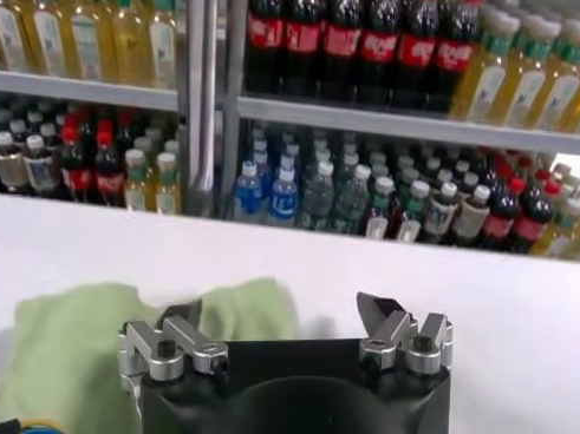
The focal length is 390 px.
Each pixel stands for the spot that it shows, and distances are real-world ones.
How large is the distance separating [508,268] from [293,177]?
62.5 cm

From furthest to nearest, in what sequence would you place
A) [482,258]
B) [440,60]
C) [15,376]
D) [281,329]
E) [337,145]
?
[337,145] → [440,60] → [482,258] → [281,329] → [15,376]

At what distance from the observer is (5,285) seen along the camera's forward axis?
0.689 ft

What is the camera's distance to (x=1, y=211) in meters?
0.263

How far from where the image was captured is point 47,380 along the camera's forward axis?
6.72 inches

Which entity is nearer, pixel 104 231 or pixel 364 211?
pixel 104 231

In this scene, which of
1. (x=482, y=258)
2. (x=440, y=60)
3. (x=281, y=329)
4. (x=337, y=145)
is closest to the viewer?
(x=281, y=329)

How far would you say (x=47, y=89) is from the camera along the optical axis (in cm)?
73.6

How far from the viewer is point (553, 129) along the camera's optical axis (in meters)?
0.817

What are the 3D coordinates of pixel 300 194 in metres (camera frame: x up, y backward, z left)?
(0.054, -0.916, -0.023)

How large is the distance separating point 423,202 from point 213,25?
0.567 m

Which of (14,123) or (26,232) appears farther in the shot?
(14,123)

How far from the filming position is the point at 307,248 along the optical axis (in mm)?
277

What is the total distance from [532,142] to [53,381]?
2.926 ft

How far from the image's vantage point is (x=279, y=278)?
24.8 cm

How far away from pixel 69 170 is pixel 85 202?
0.270ft

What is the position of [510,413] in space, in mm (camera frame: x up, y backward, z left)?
(-96, -193, -108)

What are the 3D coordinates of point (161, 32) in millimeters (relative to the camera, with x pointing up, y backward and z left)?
(342, -713, 239)

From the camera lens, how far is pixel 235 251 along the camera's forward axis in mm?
262

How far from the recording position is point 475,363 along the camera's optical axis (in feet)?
0.707

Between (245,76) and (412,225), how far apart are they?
493 mm

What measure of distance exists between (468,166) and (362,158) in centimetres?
26.1

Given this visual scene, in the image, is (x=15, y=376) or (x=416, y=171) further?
(x=416, y=171)
